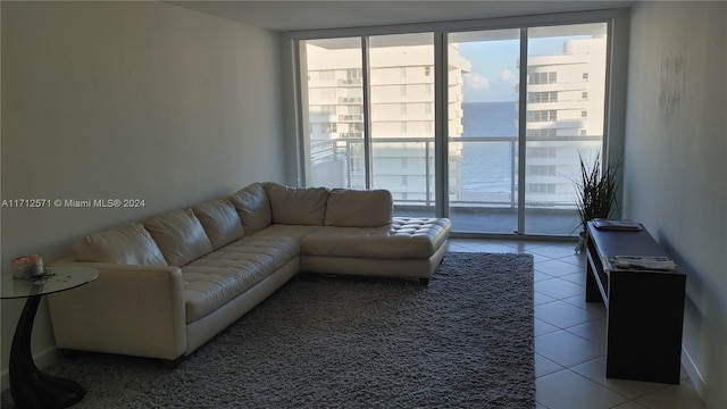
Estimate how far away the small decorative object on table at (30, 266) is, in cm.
289.5
